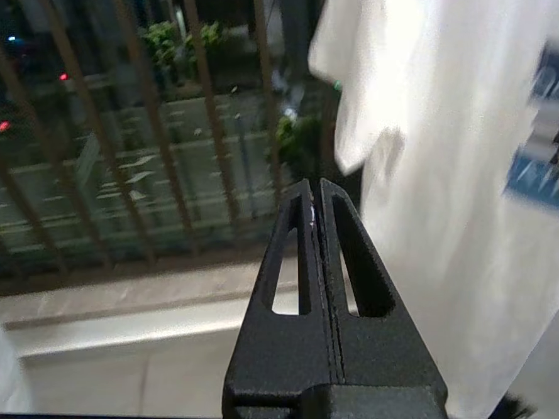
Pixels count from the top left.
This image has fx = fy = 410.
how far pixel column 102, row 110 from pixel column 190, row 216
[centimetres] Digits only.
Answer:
36.9
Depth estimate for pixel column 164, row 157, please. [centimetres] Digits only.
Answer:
100.7
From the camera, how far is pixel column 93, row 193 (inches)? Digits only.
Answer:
41.8
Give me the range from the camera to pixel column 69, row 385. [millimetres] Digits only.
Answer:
1277
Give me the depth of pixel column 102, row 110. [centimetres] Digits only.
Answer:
91.3
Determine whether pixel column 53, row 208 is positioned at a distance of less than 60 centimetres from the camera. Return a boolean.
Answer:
False
